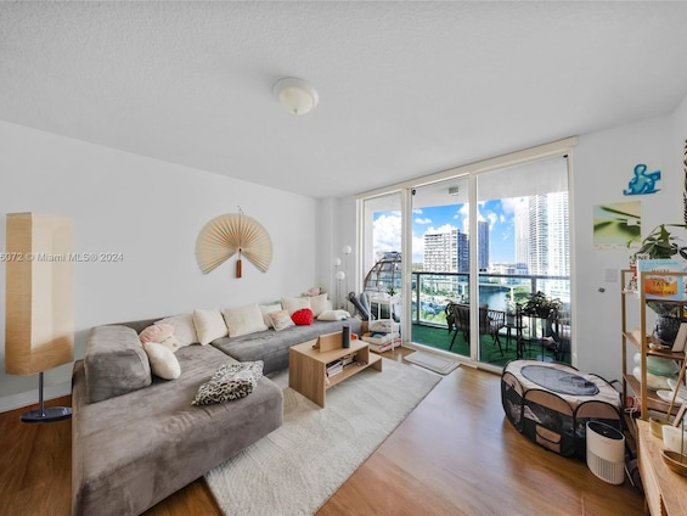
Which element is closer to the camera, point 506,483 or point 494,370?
point 506,483

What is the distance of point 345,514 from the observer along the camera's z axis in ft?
4.25

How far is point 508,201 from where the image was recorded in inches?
108

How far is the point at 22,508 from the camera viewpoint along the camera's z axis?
140 cm

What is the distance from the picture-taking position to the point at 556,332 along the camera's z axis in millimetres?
2497

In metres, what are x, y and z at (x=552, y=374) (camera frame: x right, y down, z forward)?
(1.66, 0.91, 1.85)

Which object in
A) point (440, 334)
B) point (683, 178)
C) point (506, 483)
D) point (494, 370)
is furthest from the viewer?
point (440, 334)

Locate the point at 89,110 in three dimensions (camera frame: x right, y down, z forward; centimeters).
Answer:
(-197, -115, 205)

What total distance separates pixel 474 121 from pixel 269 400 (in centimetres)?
272

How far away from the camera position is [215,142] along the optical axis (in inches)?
100

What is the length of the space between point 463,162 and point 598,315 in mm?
2045

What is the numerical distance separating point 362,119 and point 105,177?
2.70 m

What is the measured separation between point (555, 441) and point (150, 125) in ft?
13.0

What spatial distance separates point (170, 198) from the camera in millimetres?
3096

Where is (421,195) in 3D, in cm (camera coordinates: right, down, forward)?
(118, -93, 361)

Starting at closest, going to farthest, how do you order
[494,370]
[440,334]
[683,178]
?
[683,178]
[494,370]
[440,334]

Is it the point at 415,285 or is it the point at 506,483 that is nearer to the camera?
the point at 506,483

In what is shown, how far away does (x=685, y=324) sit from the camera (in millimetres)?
1188

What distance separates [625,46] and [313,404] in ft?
10.5

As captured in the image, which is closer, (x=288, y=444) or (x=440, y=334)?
(x=288, y=444)

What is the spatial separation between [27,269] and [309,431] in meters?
2.49

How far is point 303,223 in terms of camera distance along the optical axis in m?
4.56

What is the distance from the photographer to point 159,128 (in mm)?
2293
